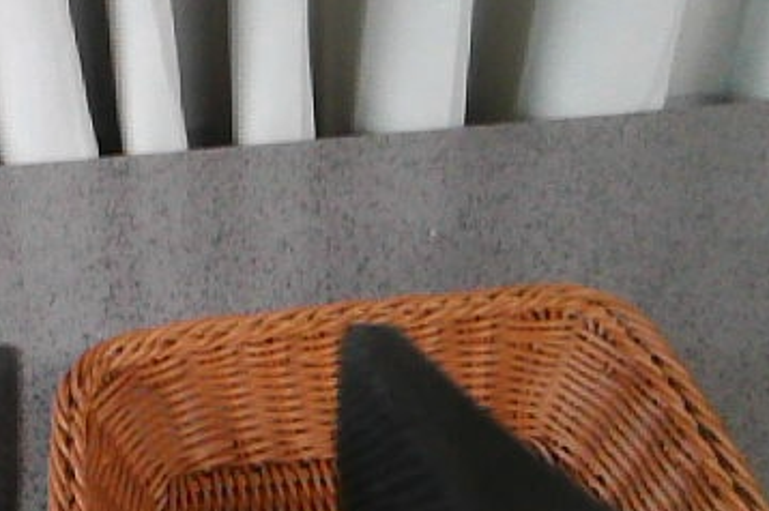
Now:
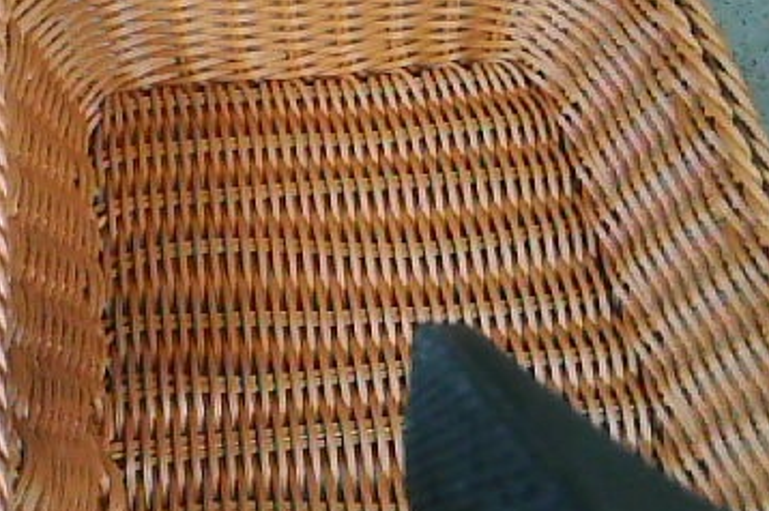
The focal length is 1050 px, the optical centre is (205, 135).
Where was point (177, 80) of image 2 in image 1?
[235, 462]
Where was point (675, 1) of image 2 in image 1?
[668, 381]
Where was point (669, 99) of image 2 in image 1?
[677, 471]
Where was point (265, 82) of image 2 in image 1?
[314, 462]
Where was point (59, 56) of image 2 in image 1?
[130, 443]
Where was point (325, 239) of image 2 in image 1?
out of view
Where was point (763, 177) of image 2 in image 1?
out of view
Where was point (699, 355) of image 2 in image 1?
out of view
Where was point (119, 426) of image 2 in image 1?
out of view
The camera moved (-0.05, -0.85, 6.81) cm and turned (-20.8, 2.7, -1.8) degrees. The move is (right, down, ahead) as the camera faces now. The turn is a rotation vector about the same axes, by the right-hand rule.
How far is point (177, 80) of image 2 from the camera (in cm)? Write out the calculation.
Same point in image 1: (235, 462)
Lens distortion: small
Without the rotation = (235, 462) rotated by (20.8, -2.7, 1.8) degrees = (181, 71)
Parallax in y = 71 - 80 = -9 px, too small to triangulate
Depth by eye ~ 40.8 cm
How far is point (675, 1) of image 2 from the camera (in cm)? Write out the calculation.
Same point in image 1: (668, 381)
Lens distortion: small
Without the rotation = (668, 381) rotated by (20.8, -2.7, 1.8) degrees = (600, 7)
Parallax in x = 600 - 675 = -75 px
Pixels from centre = 600 - 205 = 395 px
Depth = (focal length * move right - pixels from centre * move ahead) / parallax = (1050 * (-0.05) - 395 * 6.81) / (-75) = (-52.5 - 2689.95) / (-75) = -2742.45 / (-75) = 36.6 cm
